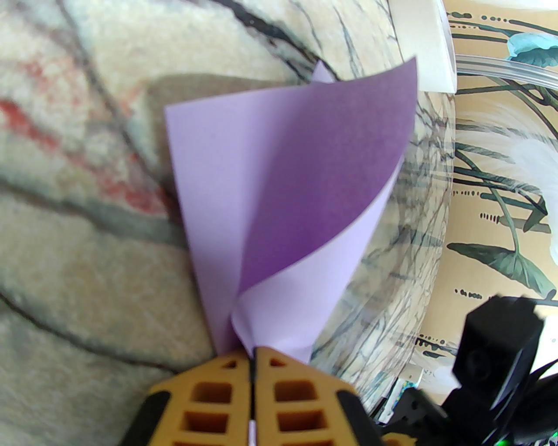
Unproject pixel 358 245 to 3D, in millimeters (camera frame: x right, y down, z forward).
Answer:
(35, 10, 92)

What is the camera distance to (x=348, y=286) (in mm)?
146

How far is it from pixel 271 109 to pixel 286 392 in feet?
0.255

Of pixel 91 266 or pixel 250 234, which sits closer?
pixel 91 266

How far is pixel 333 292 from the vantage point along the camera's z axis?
0.322 ft

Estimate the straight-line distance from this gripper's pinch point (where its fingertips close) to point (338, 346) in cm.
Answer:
9.4

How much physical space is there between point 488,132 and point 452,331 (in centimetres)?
49.4

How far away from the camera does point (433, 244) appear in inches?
14.86

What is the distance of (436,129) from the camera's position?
283 millimetres

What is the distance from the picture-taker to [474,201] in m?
0.512

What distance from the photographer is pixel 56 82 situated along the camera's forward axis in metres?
0.040

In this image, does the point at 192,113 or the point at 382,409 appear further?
the point at 382,409

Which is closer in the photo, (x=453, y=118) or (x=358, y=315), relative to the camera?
(x=358, y=315)

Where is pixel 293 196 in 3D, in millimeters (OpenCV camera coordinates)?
(11, -5, 81)

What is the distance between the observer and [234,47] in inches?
2.66

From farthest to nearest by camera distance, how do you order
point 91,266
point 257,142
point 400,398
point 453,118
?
point 453,118
point 400,398
point 257,142
point 91,266

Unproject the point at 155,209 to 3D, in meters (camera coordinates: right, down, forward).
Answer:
(-0.021, -0.001, 0.062)

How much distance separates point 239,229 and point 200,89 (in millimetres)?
37

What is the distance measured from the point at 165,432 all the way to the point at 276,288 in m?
0.054

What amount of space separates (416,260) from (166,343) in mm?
299

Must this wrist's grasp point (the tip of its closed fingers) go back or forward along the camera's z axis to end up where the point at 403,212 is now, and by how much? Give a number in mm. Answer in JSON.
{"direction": "forward", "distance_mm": 110}

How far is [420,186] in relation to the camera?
0.784 ft

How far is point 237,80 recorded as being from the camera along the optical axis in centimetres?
7.1

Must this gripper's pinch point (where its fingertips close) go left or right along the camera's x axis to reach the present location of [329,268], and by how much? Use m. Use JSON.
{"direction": "right", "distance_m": 0.030}

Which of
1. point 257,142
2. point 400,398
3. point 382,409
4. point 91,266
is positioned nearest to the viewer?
point 91,266

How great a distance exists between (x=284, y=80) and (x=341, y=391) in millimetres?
89

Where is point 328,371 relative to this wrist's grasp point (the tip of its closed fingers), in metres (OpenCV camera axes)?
(0.053, 0.052, 0.066)
